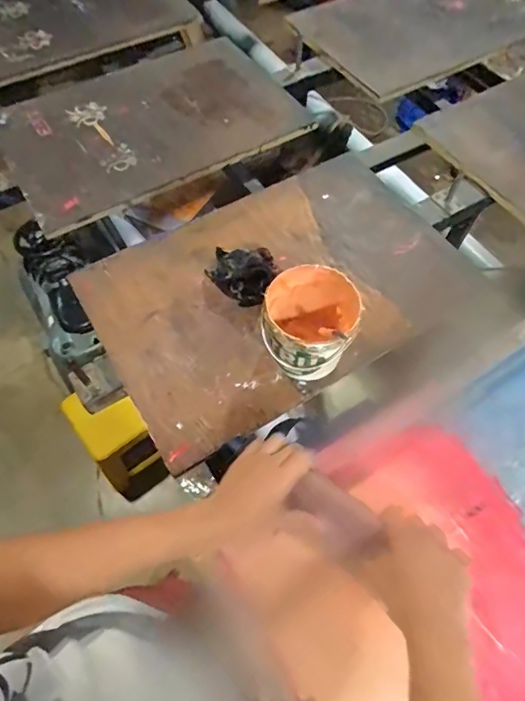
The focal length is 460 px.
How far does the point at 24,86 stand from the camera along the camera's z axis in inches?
46.79

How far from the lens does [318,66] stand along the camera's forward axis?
1.160 m

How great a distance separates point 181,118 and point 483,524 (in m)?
0.955

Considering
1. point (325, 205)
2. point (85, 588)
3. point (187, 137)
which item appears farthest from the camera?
point (187, 137)

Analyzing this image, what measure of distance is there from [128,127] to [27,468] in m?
1.224

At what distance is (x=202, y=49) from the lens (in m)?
1.105

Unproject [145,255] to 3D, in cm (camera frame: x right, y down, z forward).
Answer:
(-20.4, -16.6, 80.0)

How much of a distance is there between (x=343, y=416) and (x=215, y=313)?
264 millimetres

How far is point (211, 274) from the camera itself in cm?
78.0

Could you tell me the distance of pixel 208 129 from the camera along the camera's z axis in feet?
3.279

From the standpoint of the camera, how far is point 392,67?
3.844ft

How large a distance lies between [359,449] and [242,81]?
2.809ft

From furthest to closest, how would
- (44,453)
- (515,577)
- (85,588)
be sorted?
(44,453)
(515,577)
(85,588)

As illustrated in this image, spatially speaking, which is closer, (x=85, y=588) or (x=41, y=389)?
(x=85, y=588)

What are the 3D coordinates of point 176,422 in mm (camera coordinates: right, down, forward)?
(-123, 103, 650)

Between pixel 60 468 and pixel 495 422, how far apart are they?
1499 millimetres

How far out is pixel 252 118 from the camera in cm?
103.1

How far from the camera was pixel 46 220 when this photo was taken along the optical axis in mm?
881

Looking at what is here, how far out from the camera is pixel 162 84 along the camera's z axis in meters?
1.052

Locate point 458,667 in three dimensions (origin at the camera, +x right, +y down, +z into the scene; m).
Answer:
(0.154, 0.250, 0.361)

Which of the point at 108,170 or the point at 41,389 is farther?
the point at 41,389

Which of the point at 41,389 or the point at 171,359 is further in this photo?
the point at 41,389

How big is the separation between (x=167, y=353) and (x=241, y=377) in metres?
0.122
